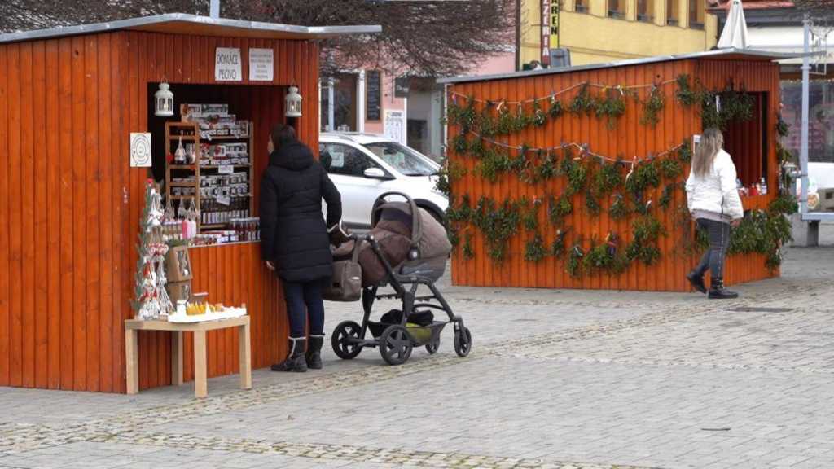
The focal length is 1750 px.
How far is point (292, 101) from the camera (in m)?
12.750
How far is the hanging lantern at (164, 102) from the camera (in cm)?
1154.7
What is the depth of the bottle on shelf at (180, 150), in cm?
1209.4
